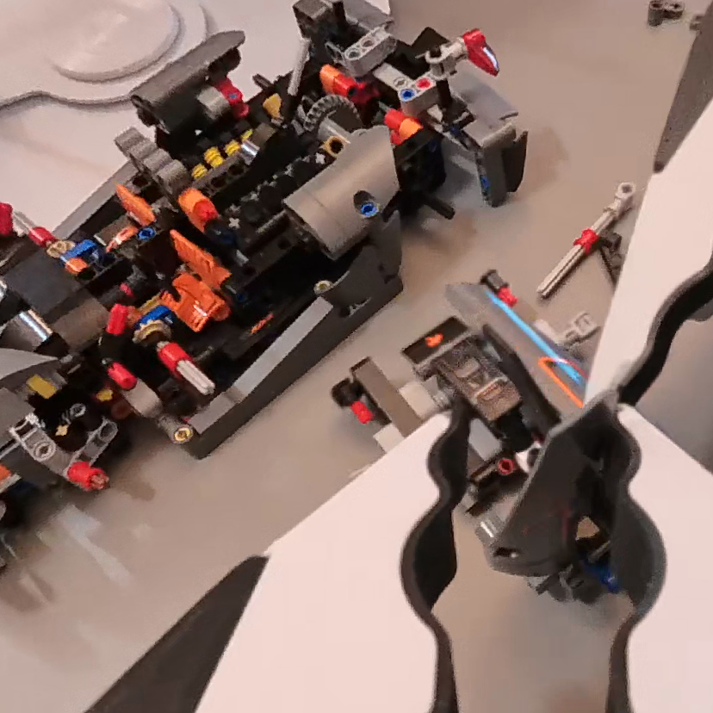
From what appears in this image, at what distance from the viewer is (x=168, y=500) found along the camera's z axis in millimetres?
258

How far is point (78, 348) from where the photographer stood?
253mm

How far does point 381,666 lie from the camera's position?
0.07m

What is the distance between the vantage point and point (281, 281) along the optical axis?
280 mm

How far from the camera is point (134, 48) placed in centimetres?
38.6

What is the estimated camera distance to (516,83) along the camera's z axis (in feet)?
1.11

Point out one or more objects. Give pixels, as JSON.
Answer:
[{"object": "small sub-assembly", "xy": [478, 375]}, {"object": "half-built car", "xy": [111, 285]}]

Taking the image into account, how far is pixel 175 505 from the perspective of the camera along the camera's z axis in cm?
25.7

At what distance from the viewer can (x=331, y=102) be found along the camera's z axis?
1.025 feet
